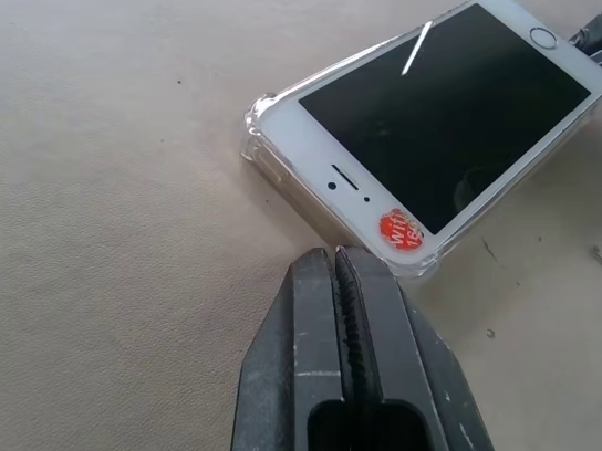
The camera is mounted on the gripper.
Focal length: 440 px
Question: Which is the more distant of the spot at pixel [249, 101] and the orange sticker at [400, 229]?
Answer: the spot at pixel [249, 101]

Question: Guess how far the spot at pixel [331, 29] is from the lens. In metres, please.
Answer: 0.157 metres

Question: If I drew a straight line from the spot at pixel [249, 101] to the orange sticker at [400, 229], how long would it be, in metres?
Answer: 0.059 metres

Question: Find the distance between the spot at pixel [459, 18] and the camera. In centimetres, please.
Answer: 14.9 centimetres

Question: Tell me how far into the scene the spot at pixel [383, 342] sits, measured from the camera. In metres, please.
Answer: 0.064 metres

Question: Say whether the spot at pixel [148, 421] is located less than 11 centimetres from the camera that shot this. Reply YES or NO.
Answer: YES

